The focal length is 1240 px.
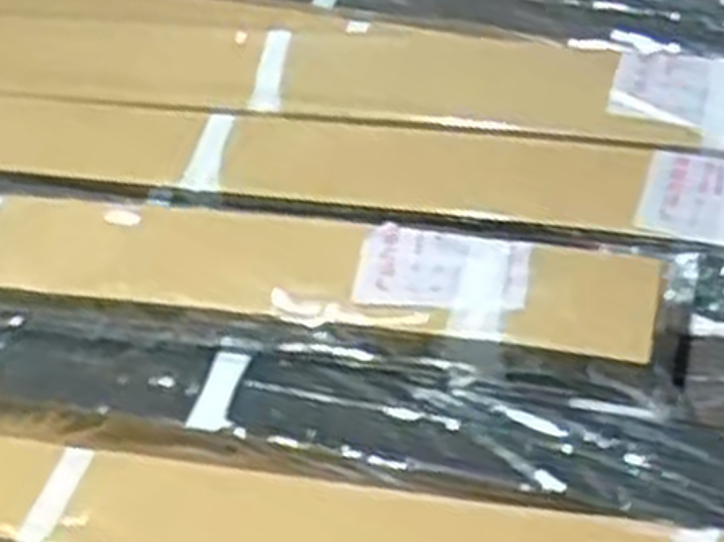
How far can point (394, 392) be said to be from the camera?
78.4cm

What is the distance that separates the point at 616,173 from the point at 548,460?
225 mm

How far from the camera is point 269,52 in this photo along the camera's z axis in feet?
3.06

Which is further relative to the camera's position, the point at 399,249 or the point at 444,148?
the point at 444,148

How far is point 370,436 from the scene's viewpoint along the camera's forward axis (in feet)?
2.54

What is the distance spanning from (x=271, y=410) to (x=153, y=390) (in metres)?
0.09

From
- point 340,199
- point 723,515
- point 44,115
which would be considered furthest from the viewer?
point 44,115

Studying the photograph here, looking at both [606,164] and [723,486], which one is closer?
[723,486]

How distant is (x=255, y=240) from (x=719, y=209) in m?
0.31

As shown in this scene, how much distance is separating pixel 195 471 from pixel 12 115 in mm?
363

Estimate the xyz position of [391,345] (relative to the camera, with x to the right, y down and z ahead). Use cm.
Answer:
(1.8, 4.5, 75.3)

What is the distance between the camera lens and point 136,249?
813 millimetres

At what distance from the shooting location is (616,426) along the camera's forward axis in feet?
2.45

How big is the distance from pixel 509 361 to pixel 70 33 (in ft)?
1.63

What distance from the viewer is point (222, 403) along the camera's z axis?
2.622ft

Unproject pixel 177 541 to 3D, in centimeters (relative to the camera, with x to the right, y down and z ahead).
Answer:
(-10.6, 15.6, 73.8)

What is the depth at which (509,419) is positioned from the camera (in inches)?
29.93

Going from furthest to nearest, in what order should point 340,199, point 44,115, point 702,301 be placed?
1. point 44,115
2. point 340,199
3. point 702,301

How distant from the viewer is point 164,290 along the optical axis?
2.631ft

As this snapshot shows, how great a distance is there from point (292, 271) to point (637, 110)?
0.873ft

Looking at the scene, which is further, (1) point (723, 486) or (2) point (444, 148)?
(2) point (444, 148)

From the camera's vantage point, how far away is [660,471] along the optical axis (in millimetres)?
727

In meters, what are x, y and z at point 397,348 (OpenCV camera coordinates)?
(0.022, 0.047, 0.754)
